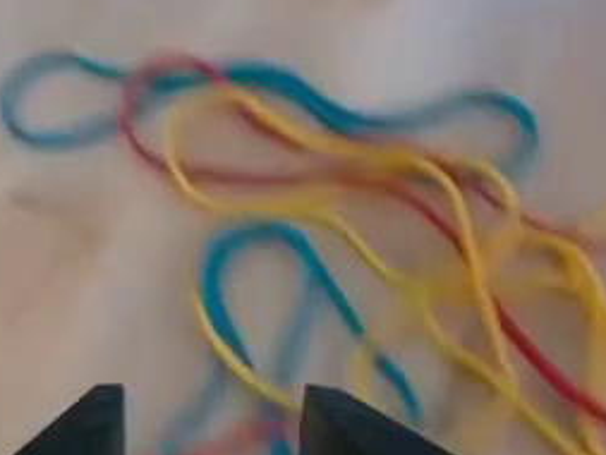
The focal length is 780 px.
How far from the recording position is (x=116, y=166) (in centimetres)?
20.9

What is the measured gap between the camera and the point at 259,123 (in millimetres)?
214

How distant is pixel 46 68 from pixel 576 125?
0.478 feet

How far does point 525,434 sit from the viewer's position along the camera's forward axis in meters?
0.167

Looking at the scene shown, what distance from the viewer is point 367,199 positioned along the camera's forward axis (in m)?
0.199

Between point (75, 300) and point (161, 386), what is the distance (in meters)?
0.033

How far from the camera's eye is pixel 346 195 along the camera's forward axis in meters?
0.200

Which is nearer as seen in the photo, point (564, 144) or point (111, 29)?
point (564, 144)

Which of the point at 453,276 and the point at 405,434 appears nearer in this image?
the point at 405,434

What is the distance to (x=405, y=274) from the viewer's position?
18.8 cm

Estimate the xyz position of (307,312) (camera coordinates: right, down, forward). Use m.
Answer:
(0.001, 0.020, 0.183)

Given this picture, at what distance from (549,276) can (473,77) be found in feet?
0.202

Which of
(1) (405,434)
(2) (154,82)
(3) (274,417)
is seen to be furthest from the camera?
(2) (154,82)

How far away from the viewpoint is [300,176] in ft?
0.669

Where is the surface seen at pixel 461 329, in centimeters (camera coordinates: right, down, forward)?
(3.4, 2.3, 17.9)

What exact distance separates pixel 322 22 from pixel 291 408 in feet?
0.385

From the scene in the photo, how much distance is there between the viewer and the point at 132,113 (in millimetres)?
218

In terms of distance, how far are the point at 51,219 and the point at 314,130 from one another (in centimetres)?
7.3

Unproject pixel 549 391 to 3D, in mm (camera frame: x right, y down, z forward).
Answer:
(50, 34, 171)

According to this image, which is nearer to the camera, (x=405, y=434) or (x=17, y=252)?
(x=405, y=434)

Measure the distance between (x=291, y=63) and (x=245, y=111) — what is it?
2.1cm

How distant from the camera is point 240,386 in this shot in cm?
17.3

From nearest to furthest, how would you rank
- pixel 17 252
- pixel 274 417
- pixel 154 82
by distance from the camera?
pixel 274 417 → pixel 17 252 → pixel 154 82
